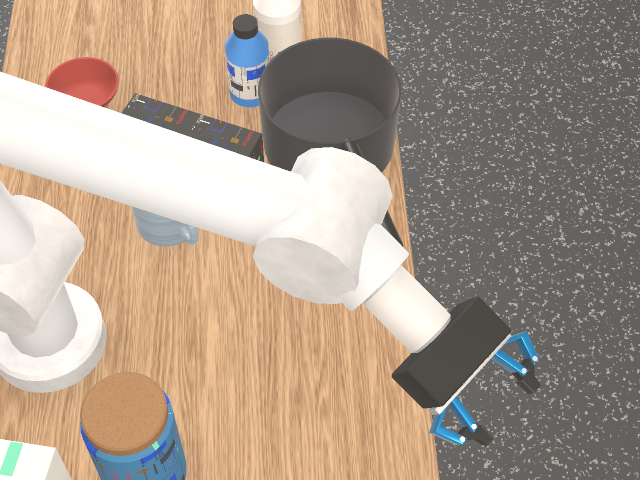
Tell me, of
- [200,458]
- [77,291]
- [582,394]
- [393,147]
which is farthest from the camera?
[582,394]

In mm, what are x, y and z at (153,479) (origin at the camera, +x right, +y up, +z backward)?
(-156, -224, -980)

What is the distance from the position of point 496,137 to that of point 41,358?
65.28 inches

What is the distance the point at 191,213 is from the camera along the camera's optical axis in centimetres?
87.1

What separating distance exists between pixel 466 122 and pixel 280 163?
138.7cm

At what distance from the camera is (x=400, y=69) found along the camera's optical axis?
2673mm

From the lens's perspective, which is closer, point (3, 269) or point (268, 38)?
point (3, 269)

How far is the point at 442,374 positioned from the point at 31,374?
17.84 inches

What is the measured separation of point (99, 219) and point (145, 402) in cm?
36.1

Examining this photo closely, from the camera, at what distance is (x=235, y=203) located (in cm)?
86.8

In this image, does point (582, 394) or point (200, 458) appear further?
point (582, 394)

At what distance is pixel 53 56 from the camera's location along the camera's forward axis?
1398 millimetres

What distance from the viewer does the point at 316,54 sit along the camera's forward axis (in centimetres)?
130.2

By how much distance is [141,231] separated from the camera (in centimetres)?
121.7

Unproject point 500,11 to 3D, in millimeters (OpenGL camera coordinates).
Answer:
(482, 611, -2795)

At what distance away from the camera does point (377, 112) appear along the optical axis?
1337 mm

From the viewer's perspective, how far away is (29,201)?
1008 millimetres
